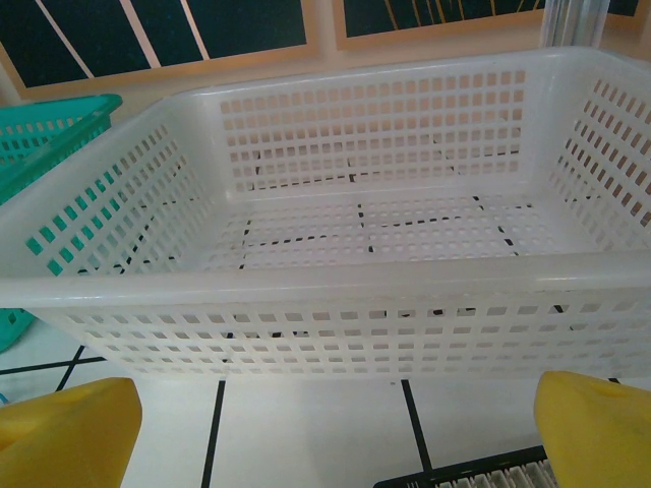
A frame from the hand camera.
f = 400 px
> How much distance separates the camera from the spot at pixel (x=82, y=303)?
It's roughly 13.6 centimeters from the lens.
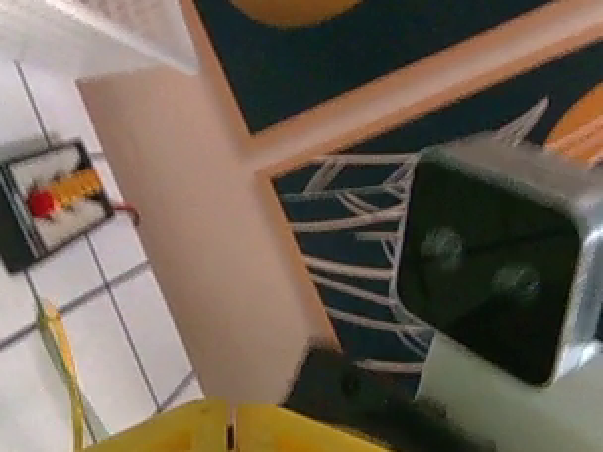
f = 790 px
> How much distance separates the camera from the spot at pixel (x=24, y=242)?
It's roughly 45.5 centimeters from the lens.
